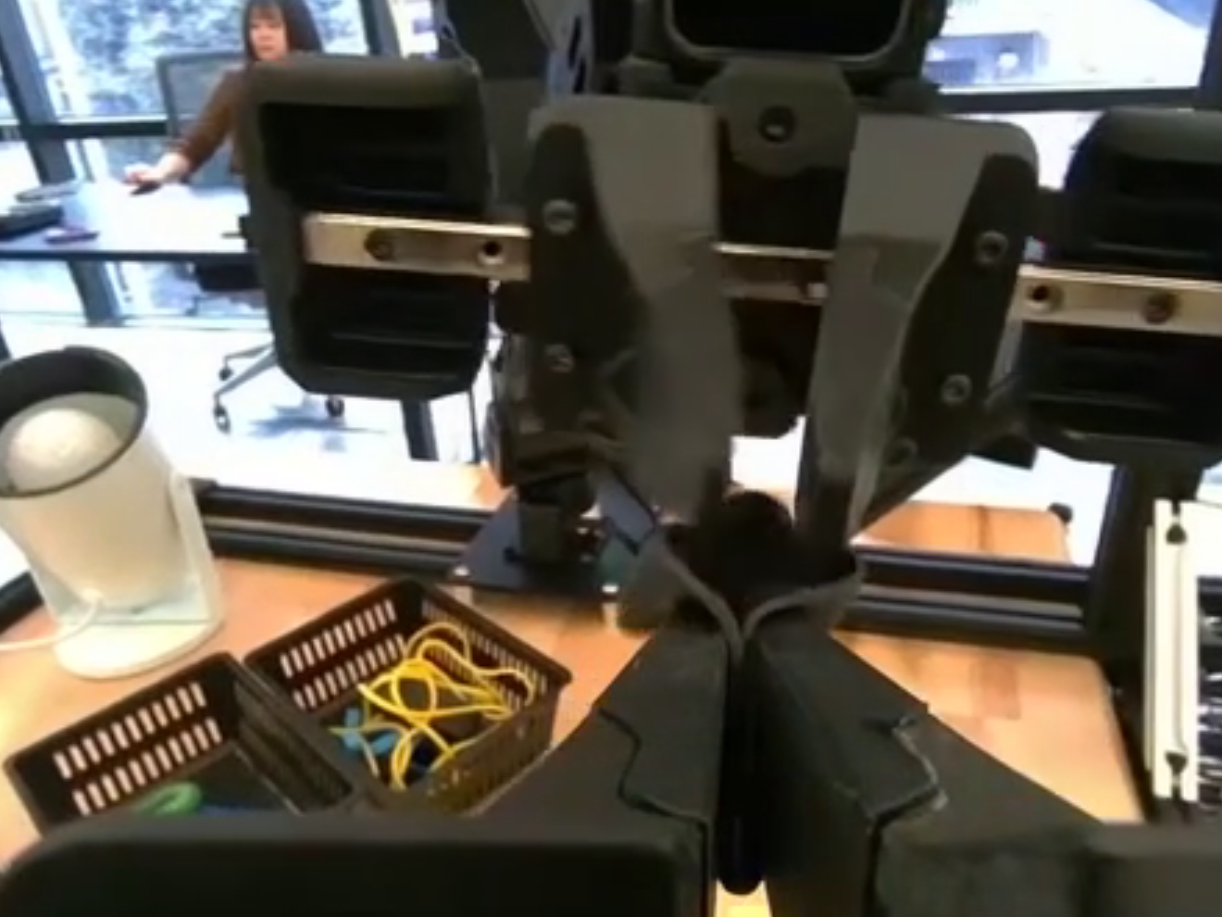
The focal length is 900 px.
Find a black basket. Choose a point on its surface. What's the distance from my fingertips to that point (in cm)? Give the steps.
Where the fingertips would meet: pixel (724, 638), depth ≈ 11.0 cm
Black basket: pixel (204, 732), depth ≈ 49.8 cm
Ahead = object depth - fingertip depth = 49.8 - 11.0 = 38.8 cm
Right of the fingertips ≈ -25.4 cm
Down from the fingertips ≈ 12.1 cm
Total distance = sqrt(ahead^2 + right^2 + down^2) = sqrt(38.8^2 + (-25.4)^2 + 12.1^2) = 47.9 cm
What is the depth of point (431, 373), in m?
0.18
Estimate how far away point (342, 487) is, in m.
0.78
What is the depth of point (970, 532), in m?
0.68
